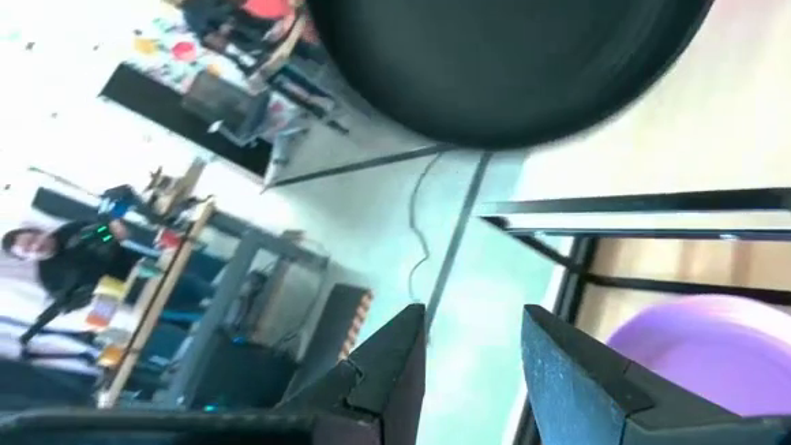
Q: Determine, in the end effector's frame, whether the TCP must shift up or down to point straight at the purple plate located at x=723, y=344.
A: down
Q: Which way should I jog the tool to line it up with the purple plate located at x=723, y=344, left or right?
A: right
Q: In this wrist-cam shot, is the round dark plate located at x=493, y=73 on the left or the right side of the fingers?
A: right
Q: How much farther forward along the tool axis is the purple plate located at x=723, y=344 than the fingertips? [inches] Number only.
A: 7.8
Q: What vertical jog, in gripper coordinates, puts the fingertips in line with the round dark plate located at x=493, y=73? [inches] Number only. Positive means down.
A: -2.4
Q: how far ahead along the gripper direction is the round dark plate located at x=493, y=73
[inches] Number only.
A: 5.4
